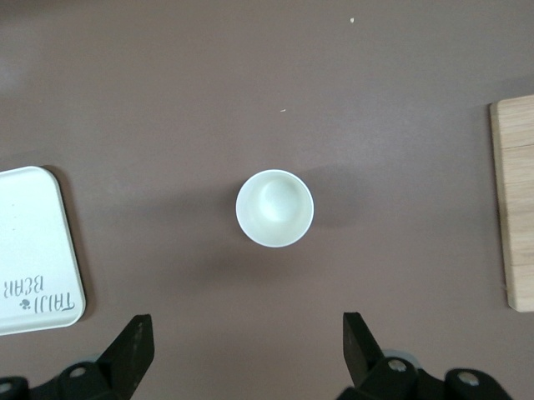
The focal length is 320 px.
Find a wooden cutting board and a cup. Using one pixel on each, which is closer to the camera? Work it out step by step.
Wooden cutting board: pixel (512, 114), depth ≈ 34.3 cm
Cup: pixel (275, 200), depth ≈ 39.5 cm
Depths: 34.3 < 39.5
Answer: wooden cutting board
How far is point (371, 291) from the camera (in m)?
0.393
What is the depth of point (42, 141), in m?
0.426
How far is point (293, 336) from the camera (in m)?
0.410
